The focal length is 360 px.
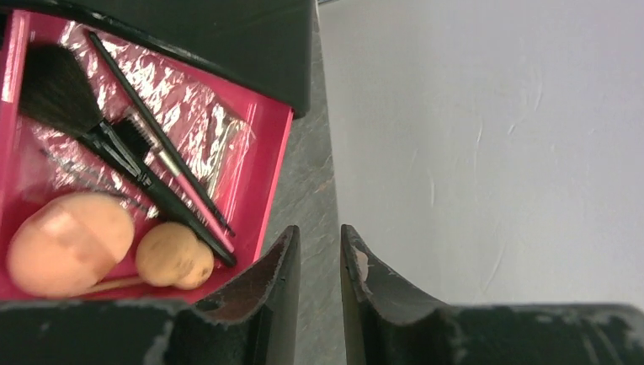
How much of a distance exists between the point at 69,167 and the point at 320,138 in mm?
460

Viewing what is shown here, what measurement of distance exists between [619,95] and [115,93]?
1.898 ft

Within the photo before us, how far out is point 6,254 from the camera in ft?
0.54

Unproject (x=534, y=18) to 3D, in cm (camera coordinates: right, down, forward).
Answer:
(29.9, -22.9, 50.6)

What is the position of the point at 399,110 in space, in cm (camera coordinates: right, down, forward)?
(13.3, -12.4, 62.2)

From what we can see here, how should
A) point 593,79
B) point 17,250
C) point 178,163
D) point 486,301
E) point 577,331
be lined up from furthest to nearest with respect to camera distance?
point 486,301 > point 593,79 > point 178,163 > point 17,250 > point 577,331

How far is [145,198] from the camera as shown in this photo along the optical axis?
0.728ft

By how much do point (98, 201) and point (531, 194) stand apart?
1.834 ft

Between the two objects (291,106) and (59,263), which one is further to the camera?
(291,106)

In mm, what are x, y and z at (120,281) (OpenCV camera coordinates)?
(-120, 59, 216)

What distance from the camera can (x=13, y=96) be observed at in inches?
5.41

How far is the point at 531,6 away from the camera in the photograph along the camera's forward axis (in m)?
0.51

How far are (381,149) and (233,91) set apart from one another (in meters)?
0.43

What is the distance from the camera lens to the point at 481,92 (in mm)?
556

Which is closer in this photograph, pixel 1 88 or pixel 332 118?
pixel 1 88

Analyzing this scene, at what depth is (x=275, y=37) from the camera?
0.744ft

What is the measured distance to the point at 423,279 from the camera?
65.0 cm

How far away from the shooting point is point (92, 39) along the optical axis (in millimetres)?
174

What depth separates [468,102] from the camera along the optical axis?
22.33 inches

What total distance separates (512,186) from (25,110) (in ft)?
1.91

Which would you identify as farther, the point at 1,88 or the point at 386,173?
the point at 386,173

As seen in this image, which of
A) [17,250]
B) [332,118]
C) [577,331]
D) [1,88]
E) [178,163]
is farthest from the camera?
[332,118]

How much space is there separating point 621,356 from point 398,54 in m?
0.63
